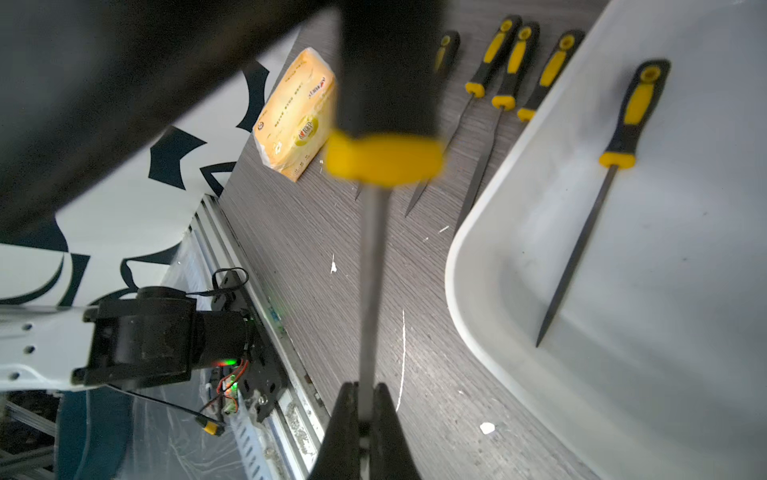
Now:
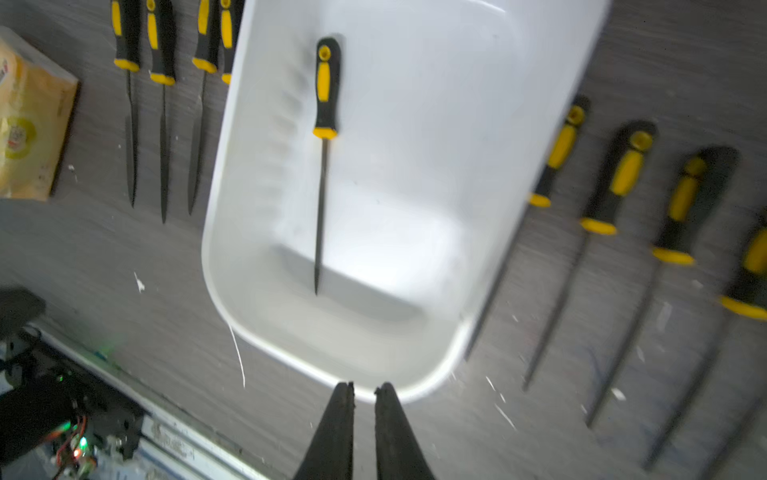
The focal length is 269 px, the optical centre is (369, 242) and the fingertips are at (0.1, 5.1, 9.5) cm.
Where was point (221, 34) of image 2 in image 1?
[508, 62]
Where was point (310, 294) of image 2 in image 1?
[528, 341]
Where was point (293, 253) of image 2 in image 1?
[518, 279]
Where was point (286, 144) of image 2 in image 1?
[556, 168]
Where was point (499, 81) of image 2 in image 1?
out of view
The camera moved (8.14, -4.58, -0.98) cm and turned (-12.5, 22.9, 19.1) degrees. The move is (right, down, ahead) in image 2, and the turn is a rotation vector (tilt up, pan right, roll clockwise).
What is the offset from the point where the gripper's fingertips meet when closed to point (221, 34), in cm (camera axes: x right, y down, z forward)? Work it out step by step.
Match in image 1: (508, 62)
Lens distortion: small
With the camera's turn undone = (508, 62) rotated by (12.5, -22.9, -19.1) degrees = (324, -42)
Parallax in x = 324 - 221 = 103 px
Pixels from centre = 324 - 369 = -45 px
Depth = (focal length * move right - pixels from centre * move ahead) / parallax = (269 * 8.14 - (-45) * (-0.98)) / 103 = (2189.66 - 44.1) / 103 = 2145.56 / 103 = 20.8 cm
Right of the camera: about -11.4 cm
Down from the camera: about -15.0 cm
Offset = (right, down, depth) - fingertips = (-11.4, -15.0, 20.8) - (0.1, 5.1, 9.5) = (-11.5, -20.1, 11.3) cm
Between the fingers? no
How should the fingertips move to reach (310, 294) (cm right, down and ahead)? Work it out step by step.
Match in image 1: (528, 341)
Lens distortion: small
With the camera's turn undone = (528, 341) rotated by (12.5, -22.9, -19.1) degrees = (414, 239)
Parallax in x = 414 - 310 = 104 px
Pixels from centre = 414 - 369 = 45 px
Depth = (focal length * move right - pixels from centre * move ahead) / parallax = (269 * 8.14 - 45 * (-0.98)) / 104 = (2189.66 - (-44.1)) / 104 = 2233.76 / 104 = 21.5 cm
Right of the camera: about -4.7 cm
Down from the camera: about 3.9 cm
Offset = (right, down, depth) - fingertips = (-4.7, 3.9, 21.5) - (0.1, 5.1, 9.5) = (-4.8, -1.2, 12.0) cm
Between the fingers? no
